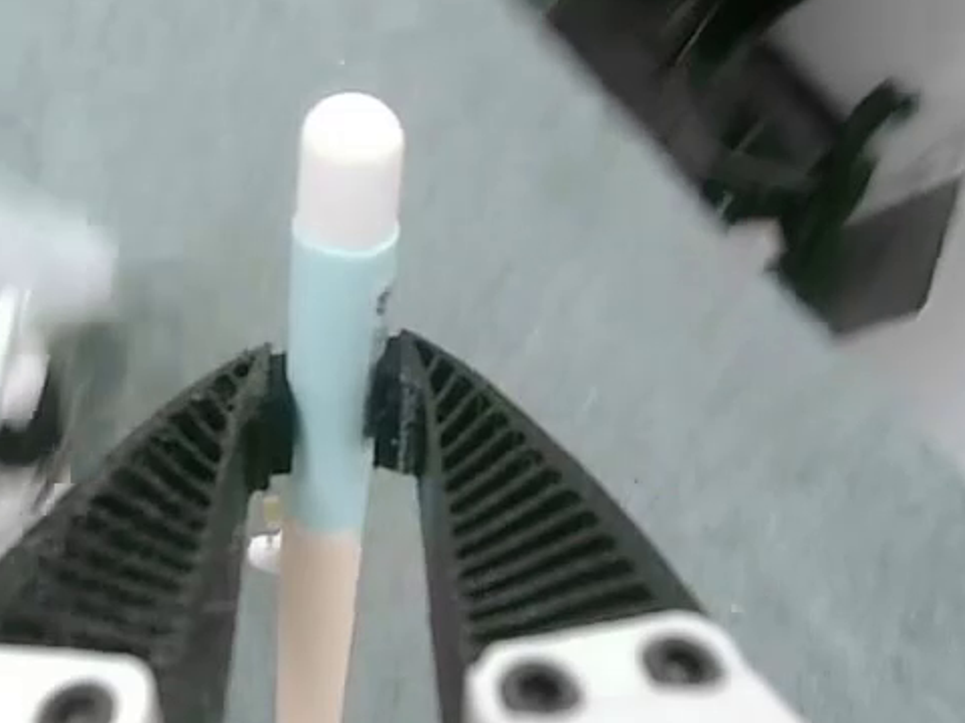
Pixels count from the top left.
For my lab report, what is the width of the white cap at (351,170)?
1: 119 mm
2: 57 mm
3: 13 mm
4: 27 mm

3: 13 mm

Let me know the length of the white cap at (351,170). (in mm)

20 mm

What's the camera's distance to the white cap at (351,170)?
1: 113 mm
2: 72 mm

1: 113 mm

